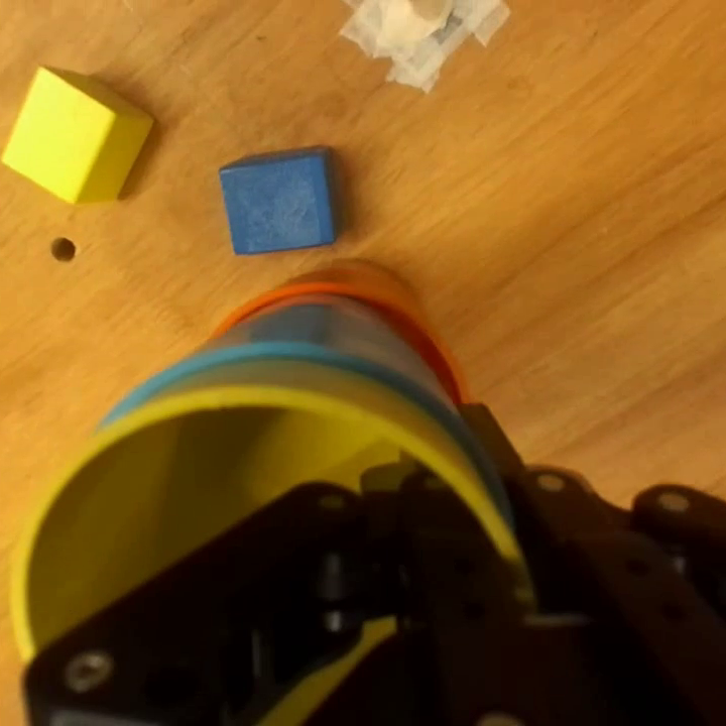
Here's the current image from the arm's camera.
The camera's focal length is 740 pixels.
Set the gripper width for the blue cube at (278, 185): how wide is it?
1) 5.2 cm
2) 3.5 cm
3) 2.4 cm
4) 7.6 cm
2) 3.5 cm
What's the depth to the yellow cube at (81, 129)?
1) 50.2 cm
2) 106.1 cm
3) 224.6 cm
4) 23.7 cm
4) 23.7 cm
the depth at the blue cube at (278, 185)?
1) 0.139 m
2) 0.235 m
2) 0.235 m
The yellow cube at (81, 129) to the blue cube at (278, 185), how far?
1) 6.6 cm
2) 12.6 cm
1) 6.6 cm
